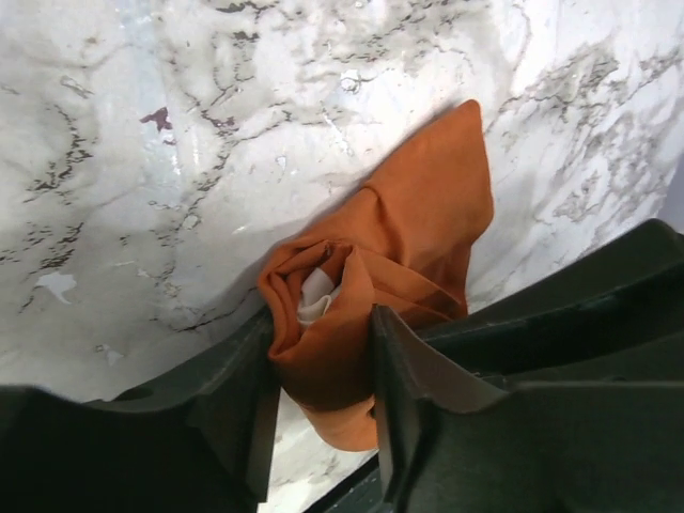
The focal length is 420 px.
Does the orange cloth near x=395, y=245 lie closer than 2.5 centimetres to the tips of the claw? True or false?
False
